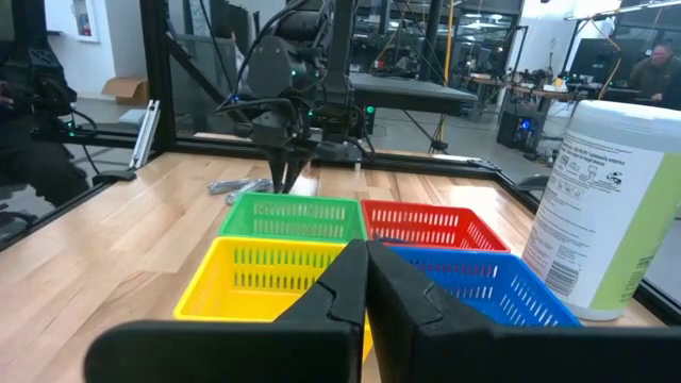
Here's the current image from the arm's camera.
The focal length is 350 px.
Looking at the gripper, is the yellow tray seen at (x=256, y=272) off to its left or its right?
Left, no doubt.
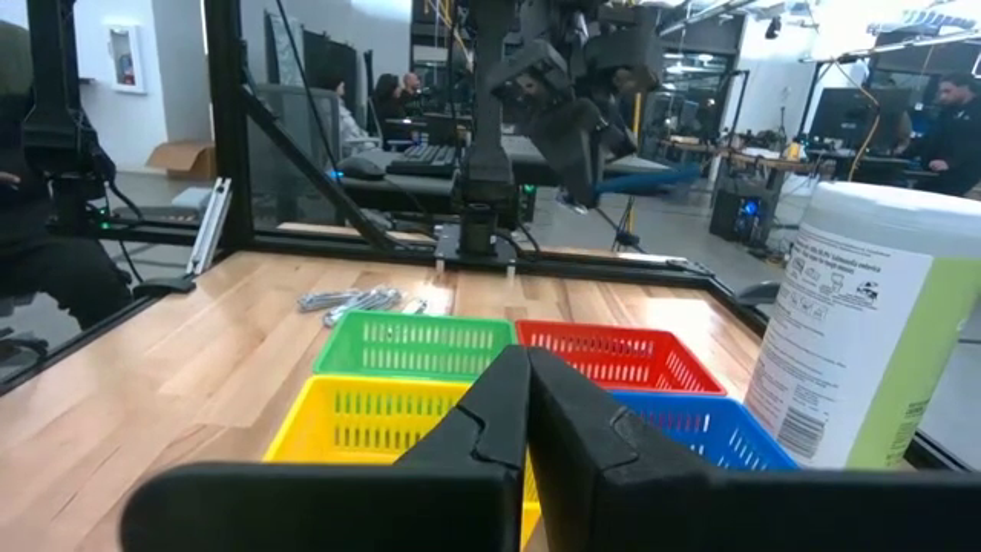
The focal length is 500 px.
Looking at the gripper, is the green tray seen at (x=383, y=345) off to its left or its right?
Left, no doubt.
